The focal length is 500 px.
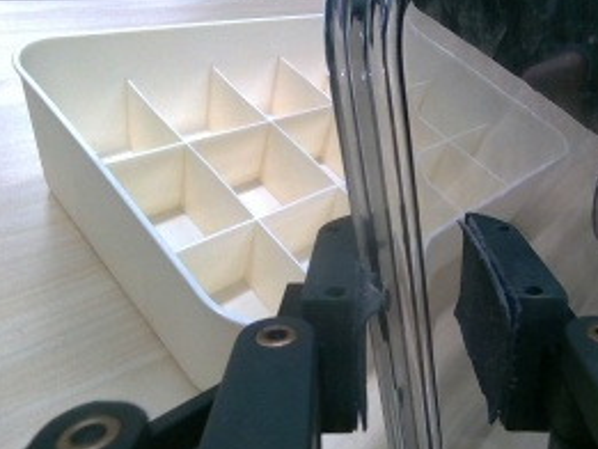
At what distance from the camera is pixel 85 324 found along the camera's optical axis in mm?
246

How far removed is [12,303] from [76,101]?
0.116 metres

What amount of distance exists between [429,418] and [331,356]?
0.117ft

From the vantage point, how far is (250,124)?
11.87 inches

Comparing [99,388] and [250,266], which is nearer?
[99,388]

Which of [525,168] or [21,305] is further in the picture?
[21,305]

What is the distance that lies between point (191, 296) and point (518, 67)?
14.5 cm

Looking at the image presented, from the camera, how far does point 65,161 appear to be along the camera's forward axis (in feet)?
0.818

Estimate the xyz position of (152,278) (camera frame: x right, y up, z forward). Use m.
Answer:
(-0.059, -0.022, 0.214)

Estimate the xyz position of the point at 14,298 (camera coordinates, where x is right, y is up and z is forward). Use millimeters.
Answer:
(-130, -34, 248)

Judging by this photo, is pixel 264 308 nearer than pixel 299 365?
No

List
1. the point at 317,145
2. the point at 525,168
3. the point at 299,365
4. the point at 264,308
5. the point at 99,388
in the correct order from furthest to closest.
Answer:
the point at 317,145 → the point at 264,308 → the point at 99,388 → the point at 525,168 → the point at 299,365

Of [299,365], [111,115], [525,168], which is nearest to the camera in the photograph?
[299,365]

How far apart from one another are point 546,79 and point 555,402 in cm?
15.8

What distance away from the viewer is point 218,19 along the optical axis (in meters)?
0.499

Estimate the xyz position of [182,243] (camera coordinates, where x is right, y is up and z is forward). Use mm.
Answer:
(-64, -11, 291)

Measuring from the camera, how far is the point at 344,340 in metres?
0.077

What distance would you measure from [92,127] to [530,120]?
0.805 feet

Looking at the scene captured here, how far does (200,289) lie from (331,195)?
0.393 ft

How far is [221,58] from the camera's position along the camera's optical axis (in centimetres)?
33.9

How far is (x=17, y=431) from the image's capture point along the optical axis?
210mm

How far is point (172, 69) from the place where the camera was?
0.320 metres

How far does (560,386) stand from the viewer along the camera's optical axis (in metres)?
0.069
